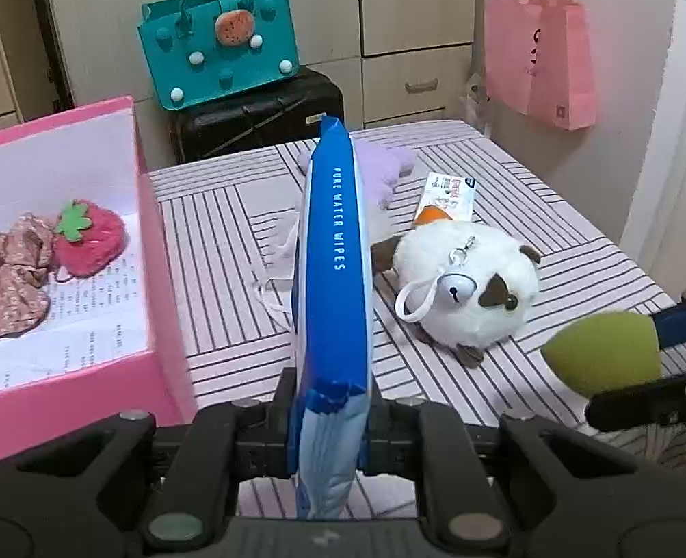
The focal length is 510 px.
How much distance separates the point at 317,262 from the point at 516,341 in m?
0.239

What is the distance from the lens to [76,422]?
0.557ft

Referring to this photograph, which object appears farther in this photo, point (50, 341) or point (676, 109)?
point (676, 109)

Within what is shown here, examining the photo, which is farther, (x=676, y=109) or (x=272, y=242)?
(x=676, y=109)

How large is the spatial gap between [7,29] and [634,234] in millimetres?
1522

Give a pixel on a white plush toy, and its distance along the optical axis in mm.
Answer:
(468,286), 262 mm

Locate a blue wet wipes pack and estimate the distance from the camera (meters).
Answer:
[332,276], 0.103 meters

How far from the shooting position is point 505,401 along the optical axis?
0.276 metres

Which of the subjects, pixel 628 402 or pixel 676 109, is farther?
pixel 676 109

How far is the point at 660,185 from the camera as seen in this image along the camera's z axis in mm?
900

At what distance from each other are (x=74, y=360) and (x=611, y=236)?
1.061 meters

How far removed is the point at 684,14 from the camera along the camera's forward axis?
25.80 inches

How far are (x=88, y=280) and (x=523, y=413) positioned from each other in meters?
0.319

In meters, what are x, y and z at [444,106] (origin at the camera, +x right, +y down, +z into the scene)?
(0.295, -0.494, 1.394)

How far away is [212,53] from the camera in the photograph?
88.5cm

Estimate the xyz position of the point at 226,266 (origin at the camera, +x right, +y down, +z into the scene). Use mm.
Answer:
(-86, -9, 373)

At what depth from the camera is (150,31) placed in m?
0.801

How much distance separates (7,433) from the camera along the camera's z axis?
0.159 meters

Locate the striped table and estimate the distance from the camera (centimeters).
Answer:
(215, 248), 38.9 centimeters

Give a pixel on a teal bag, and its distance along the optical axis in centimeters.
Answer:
[218,43], 88.1 centimeters

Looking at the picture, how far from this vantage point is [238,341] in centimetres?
31.7

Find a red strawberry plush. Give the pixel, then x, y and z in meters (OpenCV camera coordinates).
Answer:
[89, 242], at (-0.191, -0.027, 0.353)

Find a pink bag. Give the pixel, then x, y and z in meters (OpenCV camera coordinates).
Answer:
[539,57], at (0.426, -0.468, 0.961)
